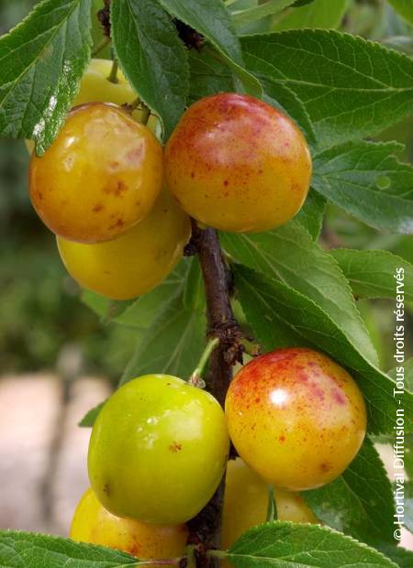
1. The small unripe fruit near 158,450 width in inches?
1.2 in
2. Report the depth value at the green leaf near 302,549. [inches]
11.0 in
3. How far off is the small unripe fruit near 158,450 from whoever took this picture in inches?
11.2 in
